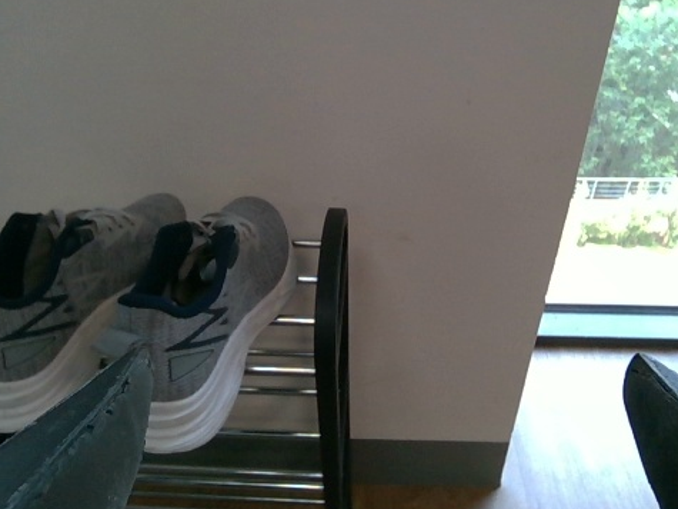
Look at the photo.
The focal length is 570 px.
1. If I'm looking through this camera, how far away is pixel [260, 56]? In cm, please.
54 centimeters
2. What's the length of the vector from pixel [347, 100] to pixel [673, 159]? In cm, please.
81 centimeters
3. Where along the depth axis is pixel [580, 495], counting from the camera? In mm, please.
971 millimeters
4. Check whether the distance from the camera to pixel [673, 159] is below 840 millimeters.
no
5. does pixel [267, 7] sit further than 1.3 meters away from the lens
no
